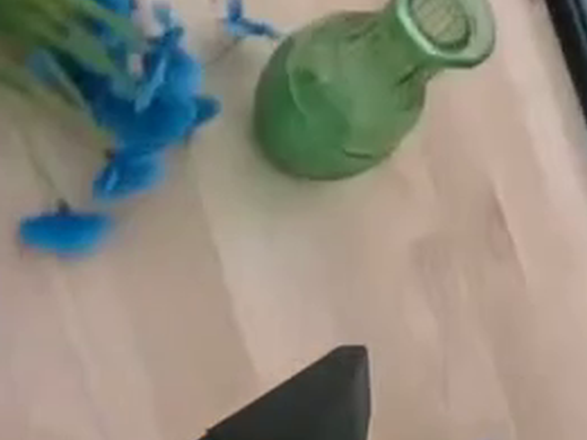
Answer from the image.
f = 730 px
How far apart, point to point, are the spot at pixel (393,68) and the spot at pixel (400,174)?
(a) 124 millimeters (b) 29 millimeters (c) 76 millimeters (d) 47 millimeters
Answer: (a)
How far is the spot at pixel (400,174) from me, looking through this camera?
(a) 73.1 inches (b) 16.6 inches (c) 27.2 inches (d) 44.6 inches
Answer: (b)
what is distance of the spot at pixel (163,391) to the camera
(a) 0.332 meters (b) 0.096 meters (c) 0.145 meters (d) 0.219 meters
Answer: (a)
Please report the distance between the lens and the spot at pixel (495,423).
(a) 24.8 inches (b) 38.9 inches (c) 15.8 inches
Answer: (c)
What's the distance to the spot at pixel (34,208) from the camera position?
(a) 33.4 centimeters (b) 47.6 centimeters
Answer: (a)
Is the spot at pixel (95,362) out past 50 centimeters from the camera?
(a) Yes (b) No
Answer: (b)
